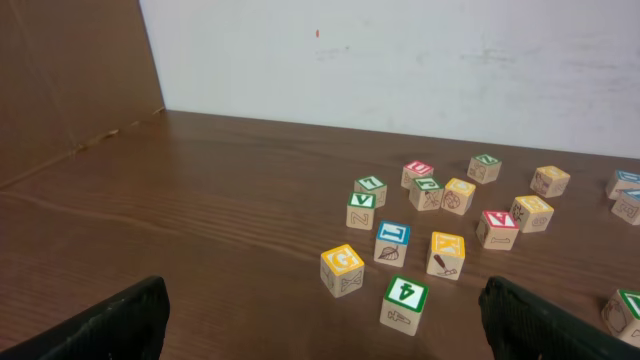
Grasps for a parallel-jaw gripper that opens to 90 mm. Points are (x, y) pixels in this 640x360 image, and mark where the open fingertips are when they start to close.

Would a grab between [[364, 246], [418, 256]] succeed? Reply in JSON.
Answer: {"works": true}

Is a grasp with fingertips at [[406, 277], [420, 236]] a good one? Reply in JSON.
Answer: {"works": false, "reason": "blocked"}

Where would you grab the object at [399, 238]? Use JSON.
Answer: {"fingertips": [[366, 244], [416, 255]]}

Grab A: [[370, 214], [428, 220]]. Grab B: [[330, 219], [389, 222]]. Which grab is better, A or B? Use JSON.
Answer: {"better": "B", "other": "finger_hits_object"}

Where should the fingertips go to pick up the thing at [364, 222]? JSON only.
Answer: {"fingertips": [[338, 214], [382, 218]]}

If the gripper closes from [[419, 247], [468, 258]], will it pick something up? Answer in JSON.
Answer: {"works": true}

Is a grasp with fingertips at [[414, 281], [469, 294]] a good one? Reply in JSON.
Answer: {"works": false, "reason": "misses"}

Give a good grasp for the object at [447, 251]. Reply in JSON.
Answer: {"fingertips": [[416, 255], [470, 267]]}

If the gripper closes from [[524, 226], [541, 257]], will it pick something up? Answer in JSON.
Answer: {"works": false, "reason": "misses"}

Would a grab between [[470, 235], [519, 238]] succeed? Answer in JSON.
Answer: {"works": true}

